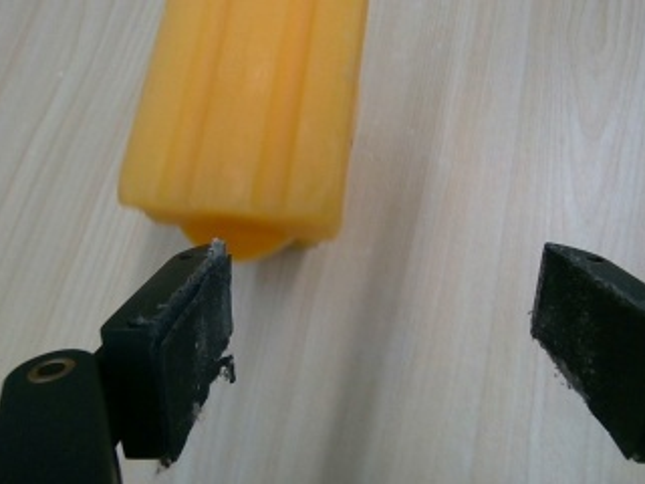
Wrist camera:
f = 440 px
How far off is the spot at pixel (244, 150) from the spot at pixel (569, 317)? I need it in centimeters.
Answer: 10.2 centimeters
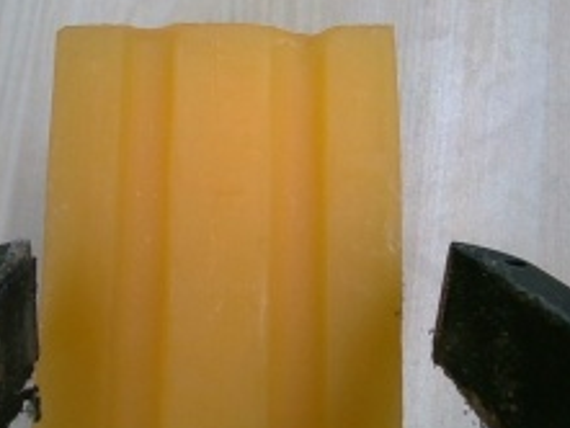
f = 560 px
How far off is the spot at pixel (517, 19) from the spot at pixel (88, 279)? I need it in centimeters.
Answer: 18.6 centimeters
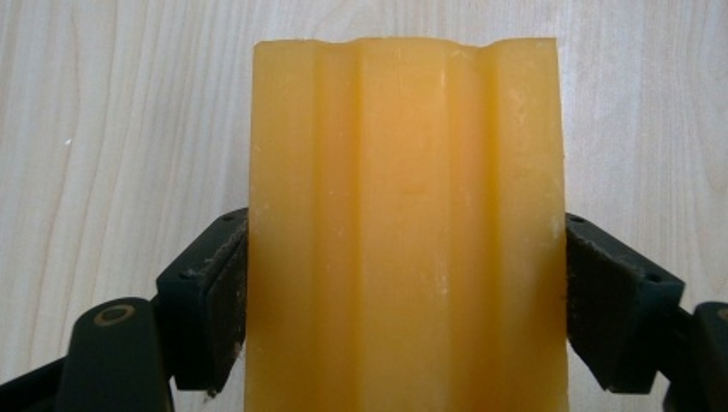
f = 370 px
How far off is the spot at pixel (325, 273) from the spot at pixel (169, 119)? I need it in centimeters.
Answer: 14.3 centimeters
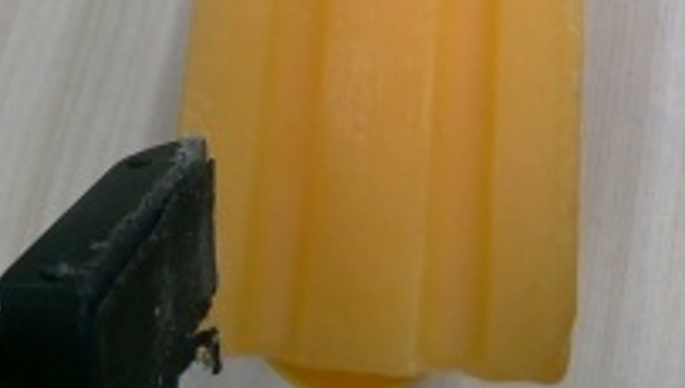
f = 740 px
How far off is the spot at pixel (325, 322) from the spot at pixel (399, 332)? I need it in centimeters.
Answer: 1.2 centimeters
